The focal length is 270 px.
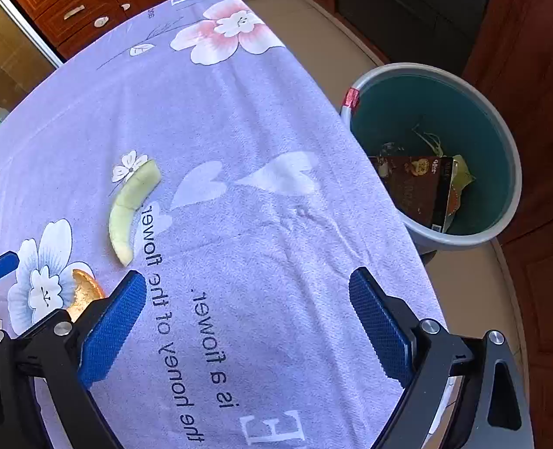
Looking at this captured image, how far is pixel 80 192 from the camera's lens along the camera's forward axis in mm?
210

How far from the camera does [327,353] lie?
149 millimetres

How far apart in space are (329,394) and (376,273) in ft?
0.27

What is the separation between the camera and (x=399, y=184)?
0.33 meters

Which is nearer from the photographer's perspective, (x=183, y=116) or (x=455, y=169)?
(x=183, y=116)

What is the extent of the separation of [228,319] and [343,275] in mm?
77

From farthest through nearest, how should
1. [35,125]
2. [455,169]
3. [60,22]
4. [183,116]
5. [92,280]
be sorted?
[60,22]
[35,125]
[455,169]
[183,116]
[92,280]

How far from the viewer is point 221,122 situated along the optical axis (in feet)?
0.69

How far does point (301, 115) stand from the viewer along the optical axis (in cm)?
20.1

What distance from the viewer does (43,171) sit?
9.12 inches

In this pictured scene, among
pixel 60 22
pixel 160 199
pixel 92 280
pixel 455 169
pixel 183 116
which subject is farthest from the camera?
pixel 60 22

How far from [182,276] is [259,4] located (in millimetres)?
1405

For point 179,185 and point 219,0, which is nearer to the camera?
point 179,185

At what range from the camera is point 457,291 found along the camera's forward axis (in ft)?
1.88

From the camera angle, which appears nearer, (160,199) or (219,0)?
(160,199)

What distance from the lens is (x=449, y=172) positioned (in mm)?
248

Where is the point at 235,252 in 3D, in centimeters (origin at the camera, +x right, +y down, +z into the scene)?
(-2.7, 1.9, 17.5)

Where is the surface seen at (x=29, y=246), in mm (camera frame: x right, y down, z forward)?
(-271, 34, 201)

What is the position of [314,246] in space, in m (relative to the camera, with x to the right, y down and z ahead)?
(0.024, 0.014, 0.170)

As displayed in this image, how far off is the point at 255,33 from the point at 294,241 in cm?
23.7

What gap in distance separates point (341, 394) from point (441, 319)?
0.08 metres

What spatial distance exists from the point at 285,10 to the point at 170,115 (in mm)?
1172

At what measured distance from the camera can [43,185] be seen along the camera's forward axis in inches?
8.83
